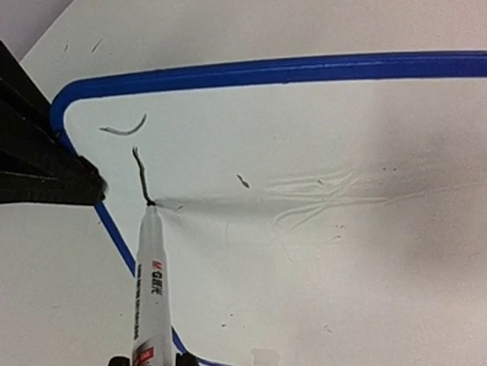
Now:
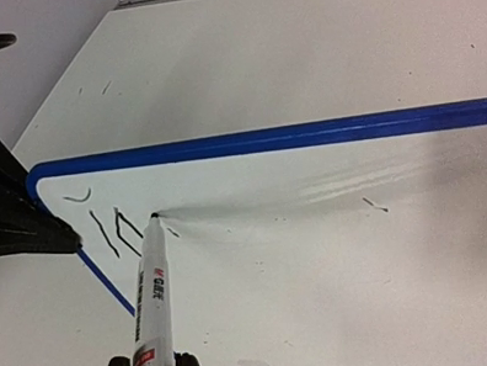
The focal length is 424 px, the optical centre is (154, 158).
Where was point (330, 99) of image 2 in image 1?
hidden
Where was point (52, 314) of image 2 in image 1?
[24, 287]
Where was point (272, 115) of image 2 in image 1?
hidden
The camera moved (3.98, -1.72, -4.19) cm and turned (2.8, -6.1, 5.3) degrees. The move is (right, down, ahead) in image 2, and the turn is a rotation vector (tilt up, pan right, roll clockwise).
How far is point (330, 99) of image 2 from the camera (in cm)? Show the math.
Match in image 1: hidden, so can't triangulate
Estimated depth ≈ 39.0 cm
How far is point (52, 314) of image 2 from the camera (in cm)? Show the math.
Match in image 1: (24, 287)
Lens distortion: too large to triangulate
Estimated depth ≈ 44.2 cm
